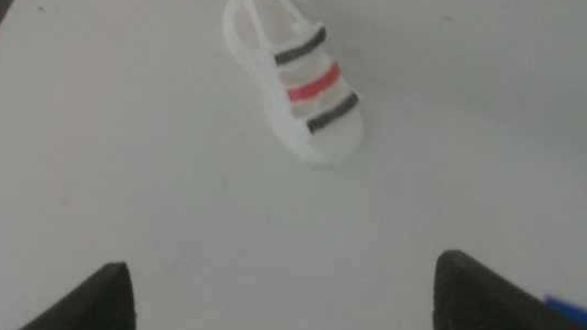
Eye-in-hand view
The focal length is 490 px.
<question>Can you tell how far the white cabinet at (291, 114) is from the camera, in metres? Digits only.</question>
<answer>no white cabinet visible</answer>
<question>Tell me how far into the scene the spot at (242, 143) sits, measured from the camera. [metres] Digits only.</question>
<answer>0.33</answer>
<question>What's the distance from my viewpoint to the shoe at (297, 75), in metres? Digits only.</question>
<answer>0.31</answer>
